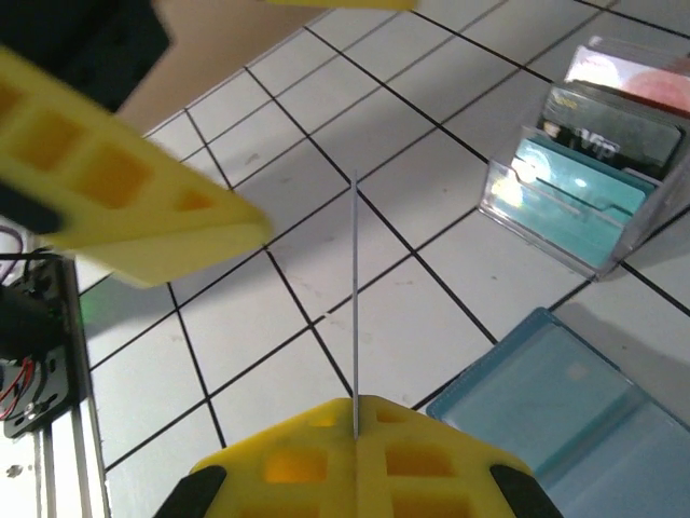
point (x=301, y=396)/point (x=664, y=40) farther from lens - Point (x=664, y=40)
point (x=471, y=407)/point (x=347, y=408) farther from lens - Point (x=471, y=407)
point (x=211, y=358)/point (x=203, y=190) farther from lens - Point (x=211, y=358)
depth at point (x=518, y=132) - 302 mm
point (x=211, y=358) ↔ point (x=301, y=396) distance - 91 mm
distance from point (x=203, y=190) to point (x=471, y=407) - 232 mm
